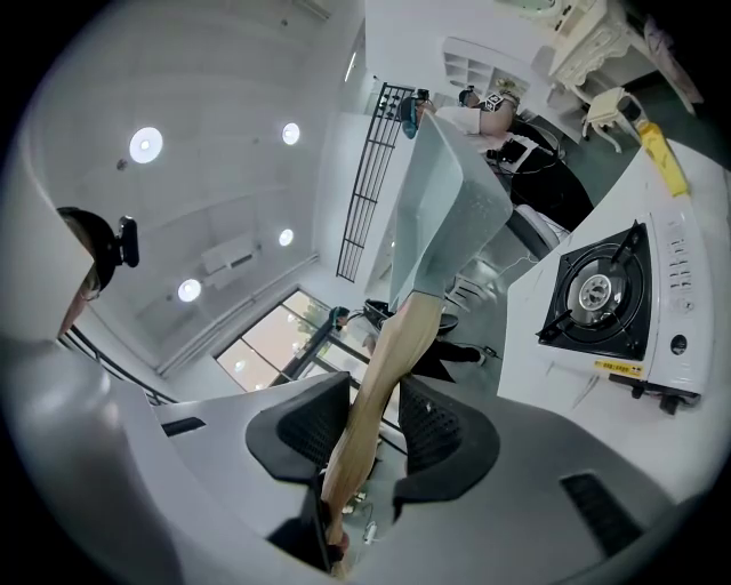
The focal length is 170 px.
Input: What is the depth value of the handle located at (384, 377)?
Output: 9.5cm or so.
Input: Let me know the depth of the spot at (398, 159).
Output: 343.1cm.
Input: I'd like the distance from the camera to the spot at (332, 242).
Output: It's roughly 547.3cm from the lens.
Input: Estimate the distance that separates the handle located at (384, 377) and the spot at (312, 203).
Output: It comes to 581.1cm.
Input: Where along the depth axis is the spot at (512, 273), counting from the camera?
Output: Somewhere near 180.6cm.
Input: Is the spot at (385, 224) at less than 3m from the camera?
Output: nope
